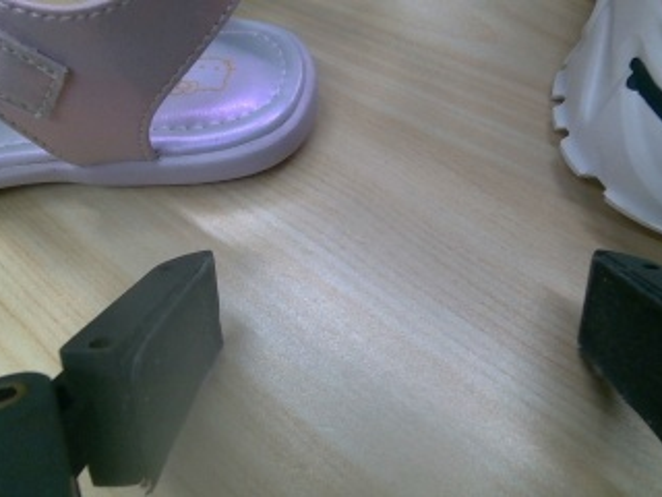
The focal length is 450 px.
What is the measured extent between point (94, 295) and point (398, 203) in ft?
0.261

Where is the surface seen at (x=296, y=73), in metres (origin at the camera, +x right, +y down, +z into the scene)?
(-0.009, -0.048, 0.124)

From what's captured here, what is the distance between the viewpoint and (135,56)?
0.281 ft

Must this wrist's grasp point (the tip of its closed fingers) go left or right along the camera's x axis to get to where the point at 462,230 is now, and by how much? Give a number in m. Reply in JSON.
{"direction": "right", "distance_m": 0.018}

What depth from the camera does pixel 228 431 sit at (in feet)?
0.314

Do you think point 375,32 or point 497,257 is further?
point 375,32

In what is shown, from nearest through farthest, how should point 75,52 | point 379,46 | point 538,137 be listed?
1. point 75,52
2. point 538,137
3. point 379,46

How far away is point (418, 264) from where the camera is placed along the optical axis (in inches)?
4.36

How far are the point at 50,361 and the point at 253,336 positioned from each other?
47mm

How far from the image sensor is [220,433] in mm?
96

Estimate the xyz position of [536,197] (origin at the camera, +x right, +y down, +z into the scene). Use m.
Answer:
(0.055, -0.014, 0.117)

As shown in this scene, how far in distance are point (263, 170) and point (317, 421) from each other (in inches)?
2.70

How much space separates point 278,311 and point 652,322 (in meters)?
0.075

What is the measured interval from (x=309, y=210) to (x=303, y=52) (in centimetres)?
4.7

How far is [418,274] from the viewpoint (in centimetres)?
10.9

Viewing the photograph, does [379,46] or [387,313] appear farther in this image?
[379,46]

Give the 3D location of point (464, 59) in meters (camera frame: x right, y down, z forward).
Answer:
(0.044, -0.062, 0.144)

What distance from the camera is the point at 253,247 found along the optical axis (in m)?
0.116

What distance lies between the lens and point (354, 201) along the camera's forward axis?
121mm

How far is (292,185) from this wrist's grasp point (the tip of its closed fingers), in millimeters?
38

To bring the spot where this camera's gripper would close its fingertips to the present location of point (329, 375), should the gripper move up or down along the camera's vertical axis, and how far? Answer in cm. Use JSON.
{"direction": "down", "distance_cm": 2.2}

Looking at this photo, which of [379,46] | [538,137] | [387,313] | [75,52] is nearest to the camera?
[75,52]

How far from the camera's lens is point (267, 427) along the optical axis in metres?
0.096

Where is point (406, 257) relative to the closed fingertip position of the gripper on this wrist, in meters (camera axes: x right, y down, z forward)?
(0.003, -0.004, 0.000)

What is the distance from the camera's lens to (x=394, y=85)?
140mm

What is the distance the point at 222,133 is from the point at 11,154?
2.19 inches

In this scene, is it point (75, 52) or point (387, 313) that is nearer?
point (75, 52)
